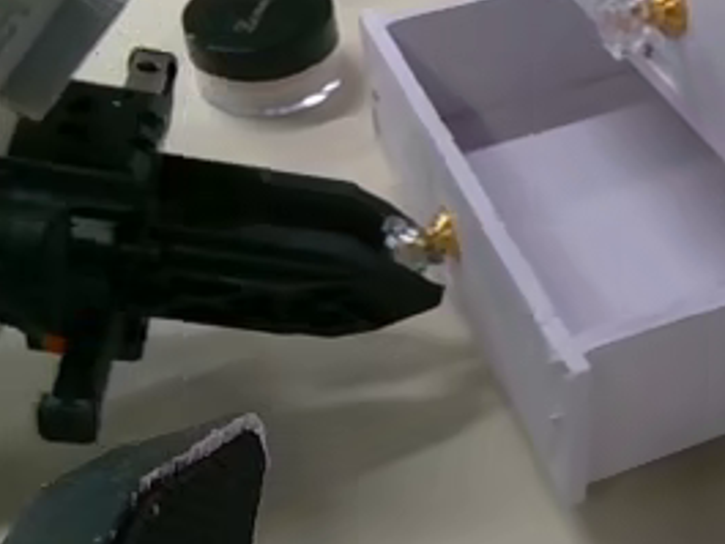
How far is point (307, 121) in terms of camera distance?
379 mm

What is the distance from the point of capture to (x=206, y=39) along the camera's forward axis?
1.235 feet

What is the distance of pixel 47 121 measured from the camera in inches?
10.05

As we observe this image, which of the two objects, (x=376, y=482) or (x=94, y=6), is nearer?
(x=94, y=6)

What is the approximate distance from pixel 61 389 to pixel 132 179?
4.9 cm

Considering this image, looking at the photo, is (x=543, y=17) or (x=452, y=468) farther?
(x=543, y=17)

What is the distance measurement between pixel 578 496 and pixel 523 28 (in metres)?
0.14

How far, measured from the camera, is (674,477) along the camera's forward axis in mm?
254

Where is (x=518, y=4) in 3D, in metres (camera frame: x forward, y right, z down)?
(0.313, 0.046, -0.077)

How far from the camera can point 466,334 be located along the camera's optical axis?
0.30 metres

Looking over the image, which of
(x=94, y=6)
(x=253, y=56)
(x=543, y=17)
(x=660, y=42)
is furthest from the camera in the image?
(x=253, y=56)

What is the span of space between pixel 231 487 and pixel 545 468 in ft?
0.59

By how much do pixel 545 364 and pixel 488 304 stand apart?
0.136ft

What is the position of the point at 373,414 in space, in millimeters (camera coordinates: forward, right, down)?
(280, 3, 37)

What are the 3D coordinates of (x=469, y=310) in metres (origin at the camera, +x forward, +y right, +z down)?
(0.288, 0.029, 0.010)

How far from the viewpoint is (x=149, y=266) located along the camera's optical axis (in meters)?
0.25

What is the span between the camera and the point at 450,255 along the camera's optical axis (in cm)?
27.8

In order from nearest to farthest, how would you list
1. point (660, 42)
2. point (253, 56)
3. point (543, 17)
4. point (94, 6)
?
point (94, 6) < point (660, 42) < point (543, 17) < point (253, 56)

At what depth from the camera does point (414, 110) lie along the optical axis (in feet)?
0.93

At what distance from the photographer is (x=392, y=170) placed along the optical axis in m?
0.33

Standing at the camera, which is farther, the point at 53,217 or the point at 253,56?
the point at 253,56

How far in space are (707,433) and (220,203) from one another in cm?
12.8

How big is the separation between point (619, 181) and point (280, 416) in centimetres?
11.7
